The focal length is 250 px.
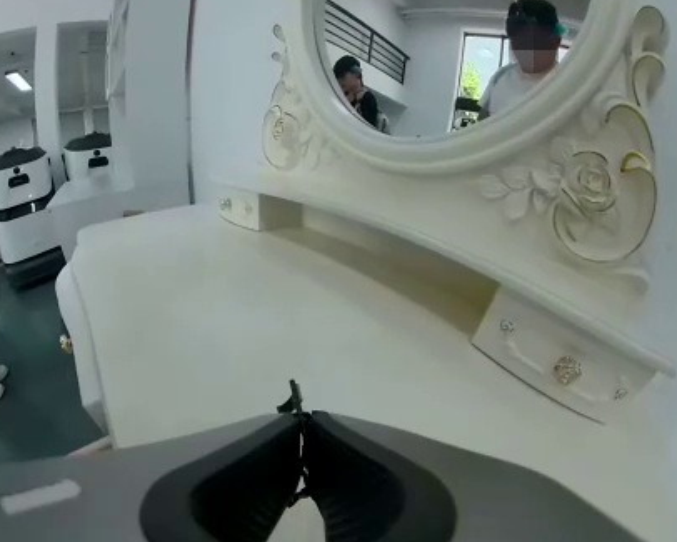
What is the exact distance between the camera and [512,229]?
27.1 centimetres

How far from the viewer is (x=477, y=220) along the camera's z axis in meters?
0.297

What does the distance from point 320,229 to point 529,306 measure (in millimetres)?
374

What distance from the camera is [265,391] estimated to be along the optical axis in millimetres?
164

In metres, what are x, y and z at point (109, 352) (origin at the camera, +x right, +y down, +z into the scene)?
(-0.196, 0.067, 0.157)

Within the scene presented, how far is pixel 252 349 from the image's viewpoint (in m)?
0.198

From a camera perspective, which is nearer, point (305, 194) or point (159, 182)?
point (305, 194)

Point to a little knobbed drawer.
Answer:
(566, 361)

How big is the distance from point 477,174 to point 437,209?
0.067 meters

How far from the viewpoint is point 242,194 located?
44.1 centimetres

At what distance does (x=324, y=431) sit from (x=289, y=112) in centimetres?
54.2

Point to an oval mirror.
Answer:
[466, 0]

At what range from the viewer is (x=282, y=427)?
0.085m

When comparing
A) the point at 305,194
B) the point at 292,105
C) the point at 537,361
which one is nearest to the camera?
the point at 537,361

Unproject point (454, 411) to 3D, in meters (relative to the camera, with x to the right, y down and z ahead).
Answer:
(0.093, 0.106, 0.171)

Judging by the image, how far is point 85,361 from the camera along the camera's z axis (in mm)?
175

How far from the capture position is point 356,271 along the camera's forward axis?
359 mm

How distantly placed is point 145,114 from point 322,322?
44.34 inches

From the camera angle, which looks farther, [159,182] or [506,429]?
[159,182]
